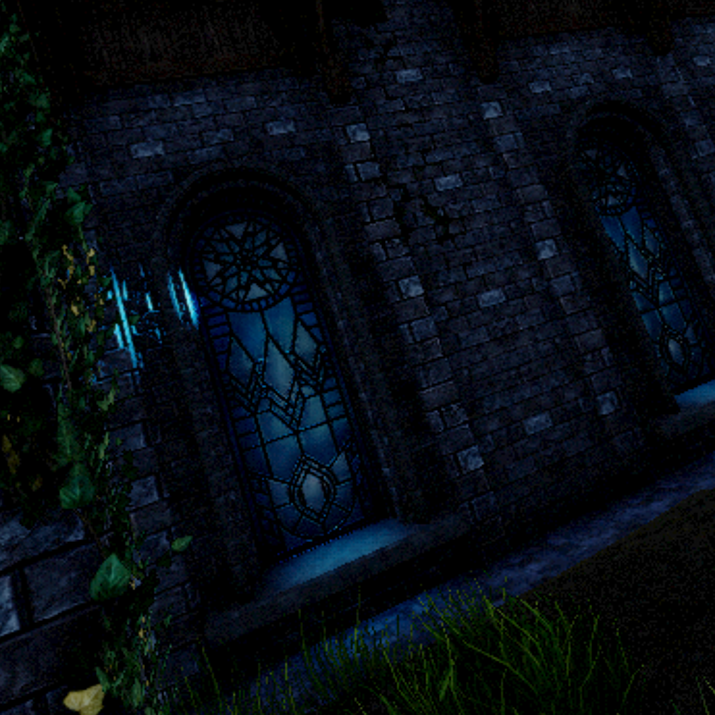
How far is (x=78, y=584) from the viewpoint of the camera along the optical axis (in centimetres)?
238

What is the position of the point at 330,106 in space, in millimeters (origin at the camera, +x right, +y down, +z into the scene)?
(-313, -2947, 6960)

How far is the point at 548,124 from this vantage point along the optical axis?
761cm

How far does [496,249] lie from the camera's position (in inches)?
282

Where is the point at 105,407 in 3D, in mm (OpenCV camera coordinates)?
(-1035, 185, 2770)

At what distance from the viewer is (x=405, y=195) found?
7043 millimetres

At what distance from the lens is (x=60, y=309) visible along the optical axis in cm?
268

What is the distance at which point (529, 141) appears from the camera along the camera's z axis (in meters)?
7.50

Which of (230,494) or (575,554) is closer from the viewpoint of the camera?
(575,554)

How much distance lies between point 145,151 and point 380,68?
116 inches

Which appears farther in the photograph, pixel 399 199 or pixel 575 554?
pixel 399 199

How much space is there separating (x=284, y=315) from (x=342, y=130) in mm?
2241

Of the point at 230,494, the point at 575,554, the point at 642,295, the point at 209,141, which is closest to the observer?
the point at 575,554

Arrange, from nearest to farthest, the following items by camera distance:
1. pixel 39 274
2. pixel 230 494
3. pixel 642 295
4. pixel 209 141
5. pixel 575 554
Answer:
1. pixel 39 274
2. pixel 575 554
3. pixel 230 494
4. pixel 209 141
5. pixel 642 295

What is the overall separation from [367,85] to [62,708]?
666 cm

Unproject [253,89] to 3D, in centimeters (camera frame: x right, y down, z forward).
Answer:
(-119, -309, 688)

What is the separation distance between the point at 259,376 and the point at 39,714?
15.1 feet

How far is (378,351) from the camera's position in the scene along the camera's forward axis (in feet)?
22.0

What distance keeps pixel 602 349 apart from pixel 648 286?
1.58 meters

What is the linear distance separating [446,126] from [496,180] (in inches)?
36.4

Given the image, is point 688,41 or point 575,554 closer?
point 575,554

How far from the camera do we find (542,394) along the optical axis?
698cm

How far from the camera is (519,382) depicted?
695 cm
